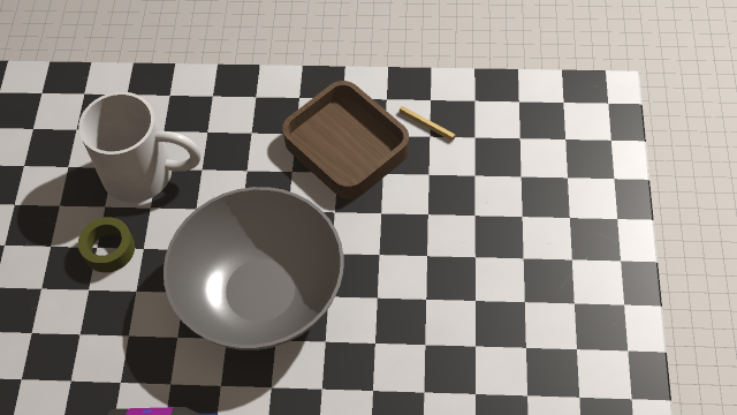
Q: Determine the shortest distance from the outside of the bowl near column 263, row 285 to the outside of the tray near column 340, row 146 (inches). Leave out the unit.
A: 1.9
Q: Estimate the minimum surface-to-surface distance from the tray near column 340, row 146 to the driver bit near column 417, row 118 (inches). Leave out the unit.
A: 0.7
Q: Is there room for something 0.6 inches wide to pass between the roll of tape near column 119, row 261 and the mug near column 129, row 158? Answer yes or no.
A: yes
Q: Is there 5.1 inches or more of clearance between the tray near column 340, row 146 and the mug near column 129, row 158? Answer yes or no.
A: no
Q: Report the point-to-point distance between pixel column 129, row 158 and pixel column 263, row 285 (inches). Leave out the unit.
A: 6.4
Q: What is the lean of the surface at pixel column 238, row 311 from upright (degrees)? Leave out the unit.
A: 88
